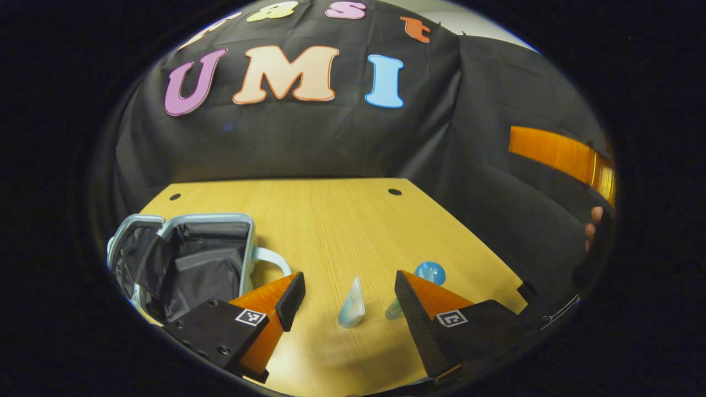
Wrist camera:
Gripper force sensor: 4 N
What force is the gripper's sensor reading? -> 4 N
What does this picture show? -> A fisheye view of a two-fingered gripper over a wooden table with a small open case, a tube and a blue-topped item, in front of a black cloth with colourful letters.
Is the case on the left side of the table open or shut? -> Open
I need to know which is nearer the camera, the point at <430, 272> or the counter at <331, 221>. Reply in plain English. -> Of the point at <430, 272> and the counter at <331, 221>, the shallower in depth is the point at <430, 272>.
